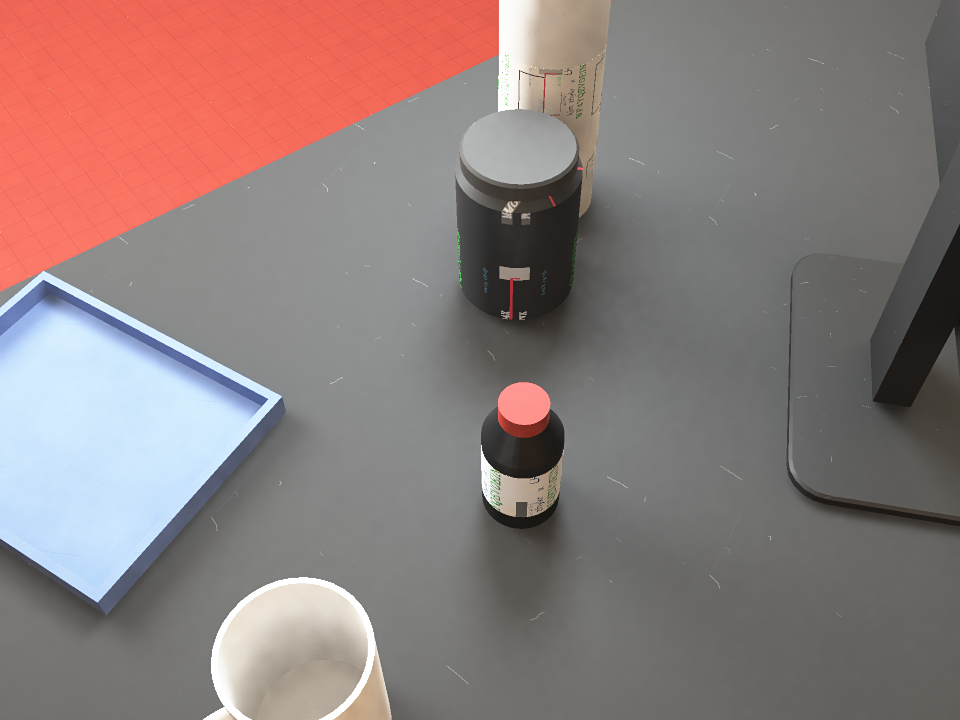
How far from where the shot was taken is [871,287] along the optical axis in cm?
76.5

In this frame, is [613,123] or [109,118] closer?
[613,123]

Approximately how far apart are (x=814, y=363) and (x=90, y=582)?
1.636ft

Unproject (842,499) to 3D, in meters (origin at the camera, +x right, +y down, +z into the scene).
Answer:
(0.230, 0.088, 0.656)

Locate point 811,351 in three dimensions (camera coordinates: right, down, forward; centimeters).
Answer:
(23.4, -0.6, 72.9)

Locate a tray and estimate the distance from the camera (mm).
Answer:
(110,437), 699 mm

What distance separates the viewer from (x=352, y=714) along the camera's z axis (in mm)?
492

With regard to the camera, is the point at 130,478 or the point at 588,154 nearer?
the point at 130,478

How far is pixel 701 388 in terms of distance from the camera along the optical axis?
0.722m

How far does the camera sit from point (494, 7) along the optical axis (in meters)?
2.201

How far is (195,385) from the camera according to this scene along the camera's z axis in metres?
0.725

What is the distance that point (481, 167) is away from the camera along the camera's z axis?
66.9 cm

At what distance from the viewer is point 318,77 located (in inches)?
81.07

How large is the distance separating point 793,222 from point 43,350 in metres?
0.578

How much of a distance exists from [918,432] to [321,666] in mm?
413

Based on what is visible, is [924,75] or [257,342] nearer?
[257,342]

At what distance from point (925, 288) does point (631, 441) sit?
206 millimetres

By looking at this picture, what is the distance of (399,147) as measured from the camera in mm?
883
